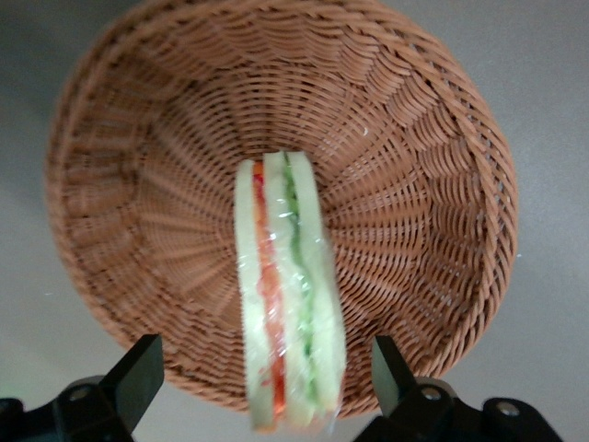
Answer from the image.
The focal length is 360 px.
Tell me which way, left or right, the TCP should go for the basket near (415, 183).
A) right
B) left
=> A
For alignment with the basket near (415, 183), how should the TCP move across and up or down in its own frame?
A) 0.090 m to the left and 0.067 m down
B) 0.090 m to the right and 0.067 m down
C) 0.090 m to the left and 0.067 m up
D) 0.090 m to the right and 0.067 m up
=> D
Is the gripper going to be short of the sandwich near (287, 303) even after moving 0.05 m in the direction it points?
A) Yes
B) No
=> B
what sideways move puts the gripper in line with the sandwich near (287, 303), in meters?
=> 0.007 m to the right
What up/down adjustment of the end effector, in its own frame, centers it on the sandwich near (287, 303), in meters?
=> 0.009 m up
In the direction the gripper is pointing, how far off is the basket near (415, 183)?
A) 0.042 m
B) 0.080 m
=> B
